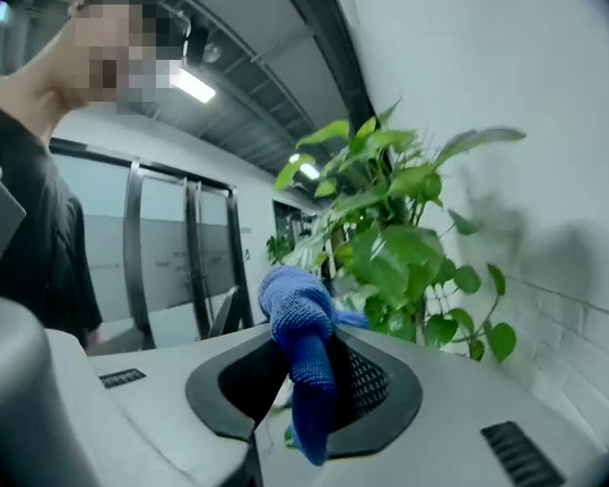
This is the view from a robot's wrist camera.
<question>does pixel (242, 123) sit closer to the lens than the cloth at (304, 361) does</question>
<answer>no</answer>
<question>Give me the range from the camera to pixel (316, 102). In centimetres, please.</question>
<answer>200.4 cm</answer>
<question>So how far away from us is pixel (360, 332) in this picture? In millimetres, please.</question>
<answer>86 mm</answer>
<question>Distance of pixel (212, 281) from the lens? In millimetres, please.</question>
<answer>2640 mm</answer>
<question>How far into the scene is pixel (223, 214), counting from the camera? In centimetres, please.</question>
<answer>306.9 cm</answer>
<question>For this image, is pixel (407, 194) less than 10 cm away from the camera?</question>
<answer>no</answer>
